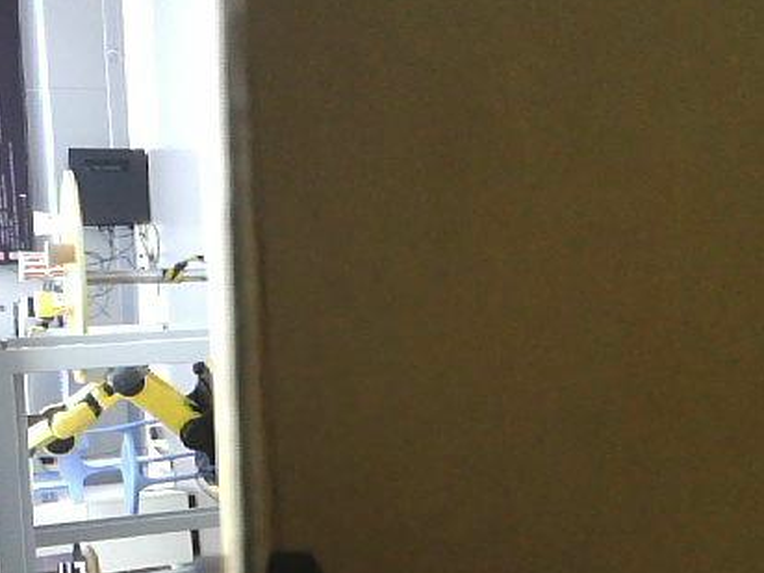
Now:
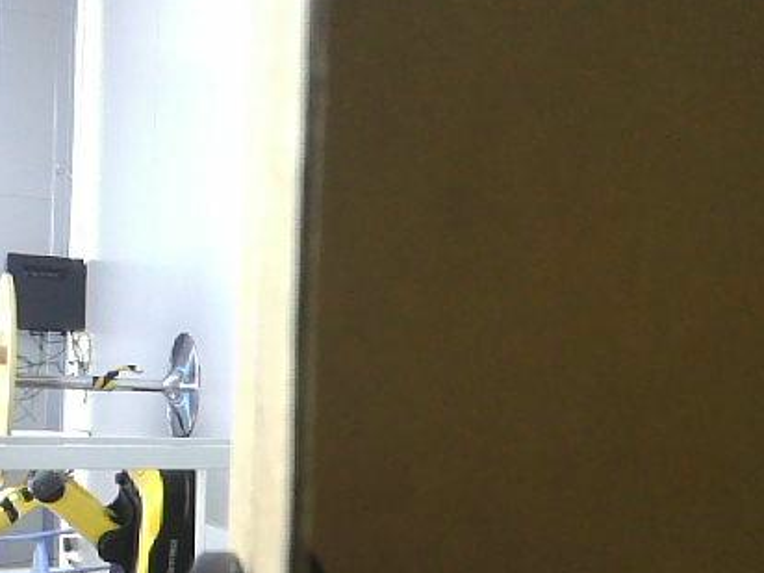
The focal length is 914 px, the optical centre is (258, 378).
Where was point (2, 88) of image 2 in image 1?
out of view
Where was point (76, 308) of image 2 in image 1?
[141, 200]
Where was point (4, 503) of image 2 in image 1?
[88, 399]
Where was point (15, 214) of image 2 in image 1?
[72, 106]
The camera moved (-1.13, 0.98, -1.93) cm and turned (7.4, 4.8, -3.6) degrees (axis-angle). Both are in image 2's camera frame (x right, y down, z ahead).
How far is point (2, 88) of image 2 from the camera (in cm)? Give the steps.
Same point in image 1: out of view, so can't triangulate
Depth by eye ≈ 522.1 cm
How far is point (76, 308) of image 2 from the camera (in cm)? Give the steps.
Same point in image 1: (141, 200)
Lens distortion: small
With the camera's turn undone = (141, 200) rotated by (-7.4, -4.8, 3.6) degrees = (73, 309)
Shift in x = 73 - 76 = -3 px, too small to triangulate
Depth by eye ≈ 510.3 cm
